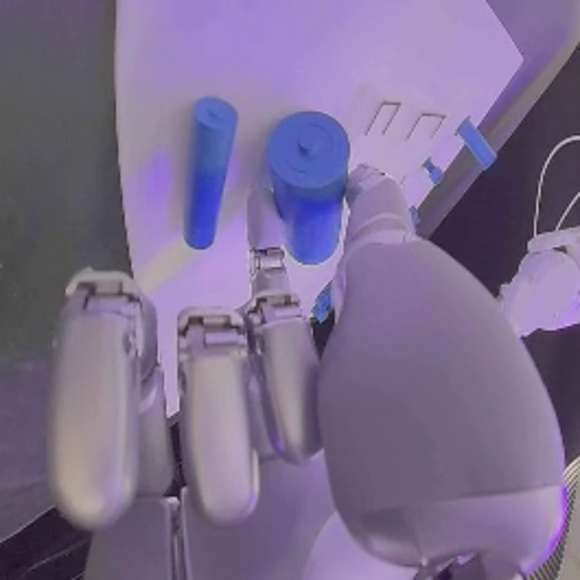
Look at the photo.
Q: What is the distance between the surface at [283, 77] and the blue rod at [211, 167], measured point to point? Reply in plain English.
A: About 1.5 inches.
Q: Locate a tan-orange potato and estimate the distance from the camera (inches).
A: This photo doesn't show any tan-orange potato.
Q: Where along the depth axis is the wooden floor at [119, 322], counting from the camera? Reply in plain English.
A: I can't see the wooden floor here.
